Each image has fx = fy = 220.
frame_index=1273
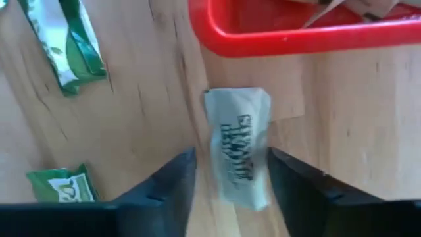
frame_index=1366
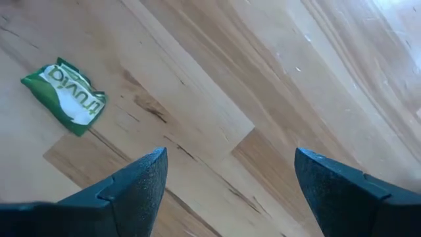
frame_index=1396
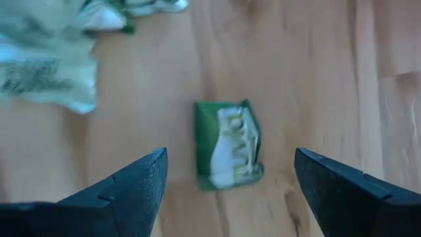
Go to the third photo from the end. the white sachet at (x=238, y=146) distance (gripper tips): 0.3 in
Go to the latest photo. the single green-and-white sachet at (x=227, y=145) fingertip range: 0.3 in
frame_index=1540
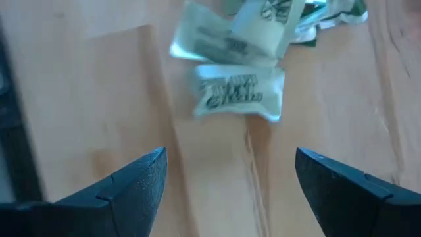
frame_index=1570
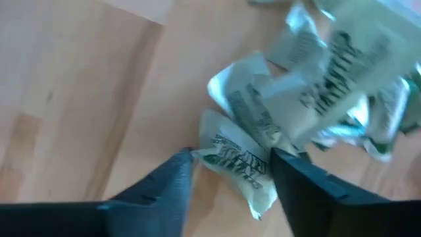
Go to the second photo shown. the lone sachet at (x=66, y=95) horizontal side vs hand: left
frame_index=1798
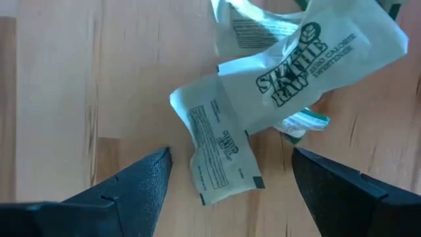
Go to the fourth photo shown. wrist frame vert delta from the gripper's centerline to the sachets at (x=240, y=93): up 1.1 in
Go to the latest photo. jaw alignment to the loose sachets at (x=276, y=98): right 0.5 in and up 1.3 in
